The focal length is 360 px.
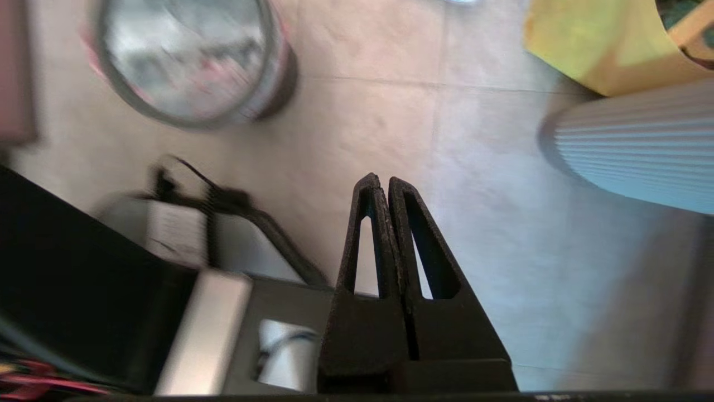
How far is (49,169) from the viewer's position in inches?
33.45

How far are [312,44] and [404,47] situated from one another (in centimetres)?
19.3

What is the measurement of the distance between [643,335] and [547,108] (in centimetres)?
53.3

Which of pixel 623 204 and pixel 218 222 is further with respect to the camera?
pixel 623 204

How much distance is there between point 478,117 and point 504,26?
0.603 ft

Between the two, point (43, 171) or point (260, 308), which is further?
point (43, 171)

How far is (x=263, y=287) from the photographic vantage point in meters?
0.397

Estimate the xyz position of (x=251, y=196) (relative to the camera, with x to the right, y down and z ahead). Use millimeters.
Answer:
(-244, -14, 817)

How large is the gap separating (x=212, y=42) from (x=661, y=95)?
0.615 m

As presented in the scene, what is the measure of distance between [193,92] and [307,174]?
11.90 inches

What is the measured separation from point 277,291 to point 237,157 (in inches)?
19.36

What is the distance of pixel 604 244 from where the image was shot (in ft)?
2.447

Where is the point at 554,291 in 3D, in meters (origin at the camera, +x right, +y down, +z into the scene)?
(0.425, 0.194, 0.774)

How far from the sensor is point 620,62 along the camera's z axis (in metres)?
0.503

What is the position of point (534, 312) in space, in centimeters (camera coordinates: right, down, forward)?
(38.8, 24.3, 78.7)

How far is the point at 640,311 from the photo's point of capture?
29.81 inches

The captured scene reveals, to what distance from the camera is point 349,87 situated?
0.760 meters

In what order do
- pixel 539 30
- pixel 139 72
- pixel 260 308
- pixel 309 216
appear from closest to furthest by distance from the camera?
pixel 260 308, pixel 139 72, pixel 539 30, pixel 309 216

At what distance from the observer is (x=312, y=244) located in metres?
0.819

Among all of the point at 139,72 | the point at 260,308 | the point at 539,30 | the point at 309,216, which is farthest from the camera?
the point at 309,216

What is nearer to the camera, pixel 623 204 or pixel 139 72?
pixel 139 72

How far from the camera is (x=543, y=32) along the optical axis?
0.651 m

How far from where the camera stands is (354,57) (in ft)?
2.466
